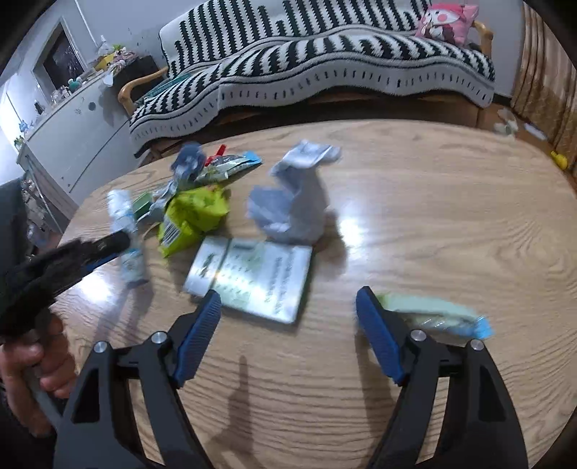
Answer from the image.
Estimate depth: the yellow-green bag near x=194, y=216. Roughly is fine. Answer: Roughly 178 millimetres
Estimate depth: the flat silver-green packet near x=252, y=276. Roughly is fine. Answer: Roughly 160 millimetres
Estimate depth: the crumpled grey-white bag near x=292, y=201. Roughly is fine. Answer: Roughly 151 millimetres
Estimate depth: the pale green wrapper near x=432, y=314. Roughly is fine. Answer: Roughly 108 millimetres
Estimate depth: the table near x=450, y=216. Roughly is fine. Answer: Roughly 156 millimetres
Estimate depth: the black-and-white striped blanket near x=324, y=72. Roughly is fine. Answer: Roughly 567 millimetres
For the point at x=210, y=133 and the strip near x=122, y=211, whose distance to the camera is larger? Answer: The point at x=210, y=133
